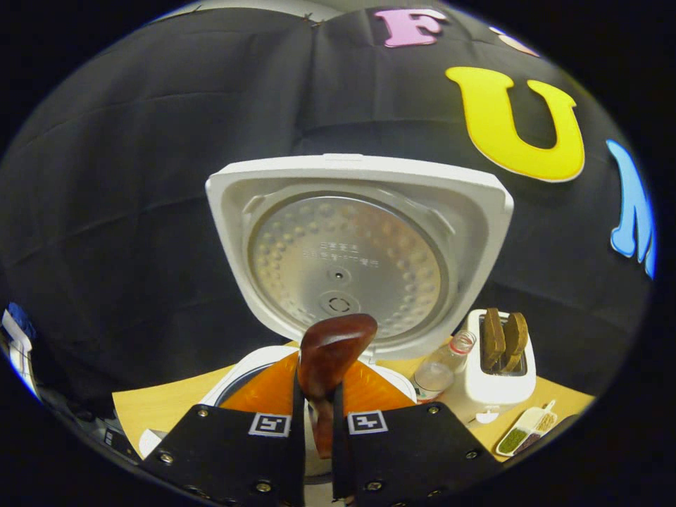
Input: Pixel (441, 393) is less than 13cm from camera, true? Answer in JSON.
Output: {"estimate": false}
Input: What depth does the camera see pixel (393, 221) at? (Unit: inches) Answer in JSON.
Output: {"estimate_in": 5.7}
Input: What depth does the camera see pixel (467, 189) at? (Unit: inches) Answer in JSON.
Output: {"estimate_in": 4.4}
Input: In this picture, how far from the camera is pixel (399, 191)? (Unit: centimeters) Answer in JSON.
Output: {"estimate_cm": 13.2}
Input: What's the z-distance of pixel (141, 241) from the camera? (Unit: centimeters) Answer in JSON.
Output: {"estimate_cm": 62.5}
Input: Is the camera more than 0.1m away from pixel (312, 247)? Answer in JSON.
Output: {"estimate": true}
